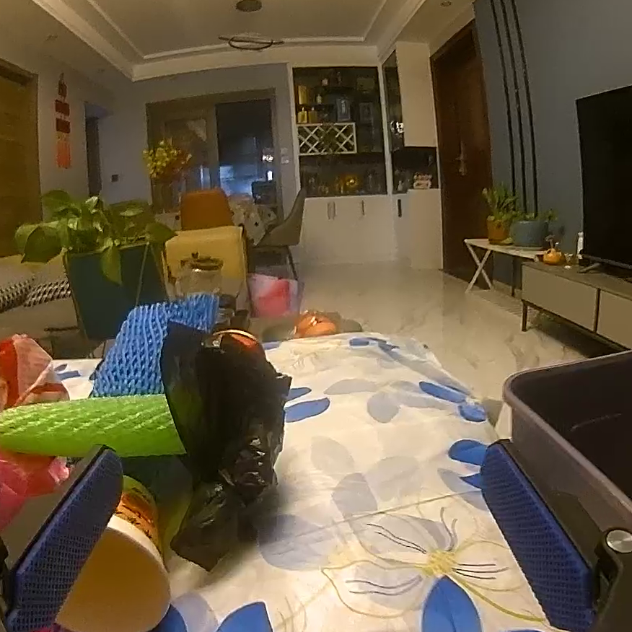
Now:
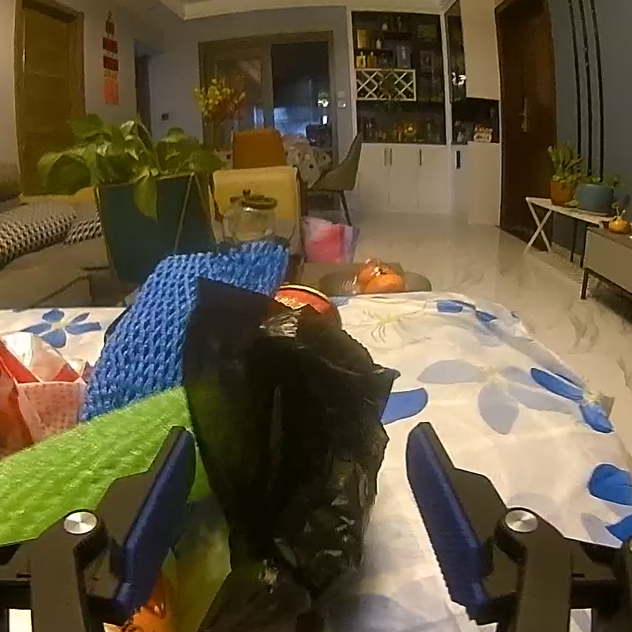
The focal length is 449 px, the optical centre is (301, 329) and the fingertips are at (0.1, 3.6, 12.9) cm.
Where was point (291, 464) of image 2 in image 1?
[223, 426]
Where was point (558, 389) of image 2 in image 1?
[441, 395]
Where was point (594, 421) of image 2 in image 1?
[470, 415]
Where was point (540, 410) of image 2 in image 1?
[418, 408]
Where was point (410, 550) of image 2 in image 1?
[309, 489]
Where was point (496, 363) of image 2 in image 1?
[389, 379]
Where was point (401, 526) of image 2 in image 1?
[304, 477]
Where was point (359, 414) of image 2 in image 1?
[265, 395]
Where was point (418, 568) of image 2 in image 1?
[314, 498]
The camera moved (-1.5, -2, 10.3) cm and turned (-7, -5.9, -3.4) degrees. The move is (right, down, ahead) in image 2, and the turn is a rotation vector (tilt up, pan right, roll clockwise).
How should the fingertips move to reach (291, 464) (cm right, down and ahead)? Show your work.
In image 1: (223, 426)
Lens distortion: small
Without the rotation = (223, 426) rotated by (7, 5.9, 3.4) degrees = (267, 366)
Parallax in y = 366 - 464 = -98 px
Pixels from centre = 366 - 329 = 37 px
Depth = (focal length × move down - pixels from centre × move ahead) / parallax = (449 × (-2) - 37 × 10.3) / (-98) = (-898 - 381.1) / (-98) = -1279.1 / (-98) = 13.1 cm
Right of the camera ≈ -0.3 cm
Down from the camera ≈ 4.1 cm
From the fingertips = (right, down, depth) - fingertips = (-0.3, 4.1, 13.1) - (0.1, 3.6, 12.9) = (-0.4, 0.5, 0.2) cm
Would closing now pinch that exact spot? yes
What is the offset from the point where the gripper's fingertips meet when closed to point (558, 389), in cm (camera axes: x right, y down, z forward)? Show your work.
In image 1: (441, 395)
Lens distortion: too large to triangulate
Estimated depth ≈ 27.4 cm
Right of the camera ≈ 17.9 cm
Down from the camera ≈ 4.3 cm
From the fingertips = (right, down, depth) - fingertips = (17.9, 4.3, 27.4) - (0.1, 3.6, 12.9) = (17.8, 0.7, 14.5) cm
Would closing now pinch that exact spot? no
